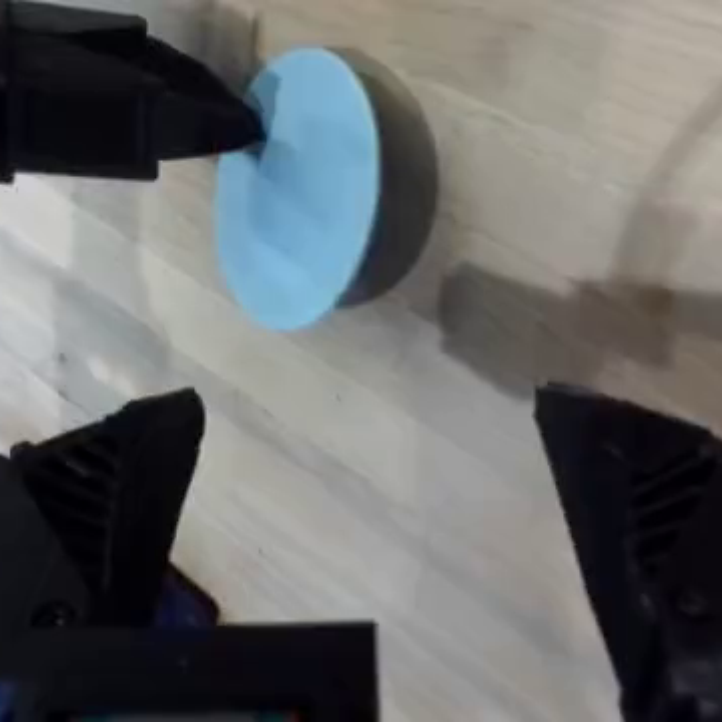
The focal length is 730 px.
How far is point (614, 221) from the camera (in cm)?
26.0
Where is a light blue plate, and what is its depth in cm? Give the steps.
Location: (299, 187)
Edge pixels: (282, 330), (313, 49)
Size in pixels = sqrt((313 - 282)^2 + (330 - 49)^2) = 283 px
Actual size: about 11.5 cm
Distance = focal length * actual size / size in pixels = 730 * 11.5 / 283 = 29.7 cm
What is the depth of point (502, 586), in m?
0.331
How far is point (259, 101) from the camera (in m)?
0.321
